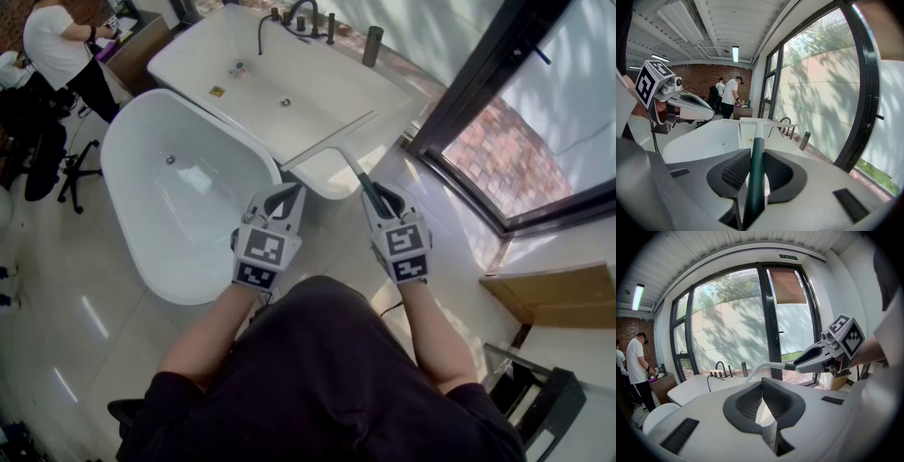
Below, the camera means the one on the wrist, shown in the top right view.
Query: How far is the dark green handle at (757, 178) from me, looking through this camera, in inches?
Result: Around 2.9 inches.
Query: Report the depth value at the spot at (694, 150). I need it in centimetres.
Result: The camera is 64.1 centimetres from the spot at (694, 150).
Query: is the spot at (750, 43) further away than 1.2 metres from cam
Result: Yes.
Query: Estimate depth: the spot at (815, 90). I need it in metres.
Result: The depth is 0.836 metres.
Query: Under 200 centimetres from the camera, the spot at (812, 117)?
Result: Yes.
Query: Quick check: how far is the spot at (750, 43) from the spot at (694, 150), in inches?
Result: Close to 142.6 inches.
